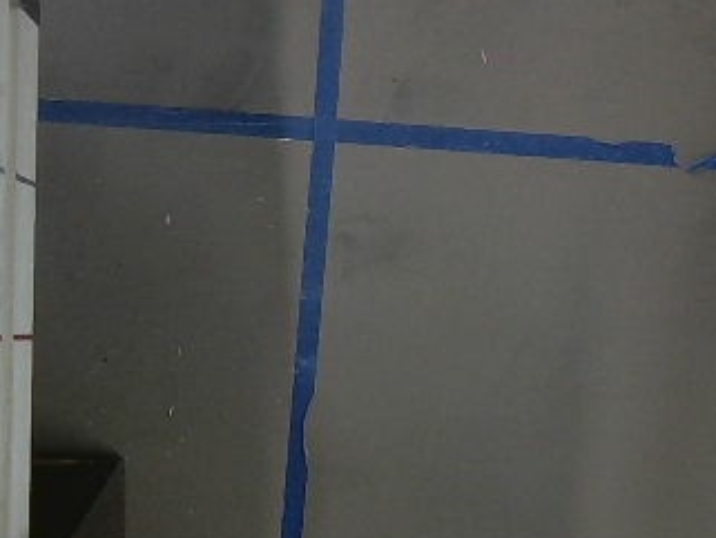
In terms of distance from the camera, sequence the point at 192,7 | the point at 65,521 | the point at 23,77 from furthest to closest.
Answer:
the point at 192,7, the point at 65,521, the point at 23,77

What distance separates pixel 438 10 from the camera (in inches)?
18.02

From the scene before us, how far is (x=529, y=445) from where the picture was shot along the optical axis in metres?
0.478

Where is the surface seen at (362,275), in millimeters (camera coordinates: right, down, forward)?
(2, 3, 467)

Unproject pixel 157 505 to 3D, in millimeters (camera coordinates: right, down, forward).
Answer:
(-94, 111, 473)

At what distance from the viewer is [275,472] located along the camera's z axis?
47.4 centimetres

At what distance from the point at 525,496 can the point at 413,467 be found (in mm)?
54

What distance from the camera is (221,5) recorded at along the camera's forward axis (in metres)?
0.453

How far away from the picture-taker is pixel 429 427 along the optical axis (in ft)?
1.560

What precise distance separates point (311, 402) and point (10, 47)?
21.2 centimetres

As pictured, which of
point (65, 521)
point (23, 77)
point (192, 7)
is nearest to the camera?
point (23, 77)

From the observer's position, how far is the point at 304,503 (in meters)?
0.476

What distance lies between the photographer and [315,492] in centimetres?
47.6

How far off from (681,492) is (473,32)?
230mm

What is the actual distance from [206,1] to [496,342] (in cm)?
19.6

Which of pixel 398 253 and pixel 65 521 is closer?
pixel 65 521

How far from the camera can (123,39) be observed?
45.3 cm

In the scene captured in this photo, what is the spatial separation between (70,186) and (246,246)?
0.082 m

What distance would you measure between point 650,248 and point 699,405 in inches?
3.01

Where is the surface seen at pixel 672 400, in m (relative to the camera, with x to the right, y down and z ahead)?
(0.144, 0.061, 0.480)

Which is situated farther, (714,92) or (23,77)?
(714,92)

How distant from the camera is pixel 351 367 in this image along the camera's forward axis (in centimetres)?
47.1

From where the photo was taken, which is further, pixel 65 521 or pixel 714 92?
pixel 714 92
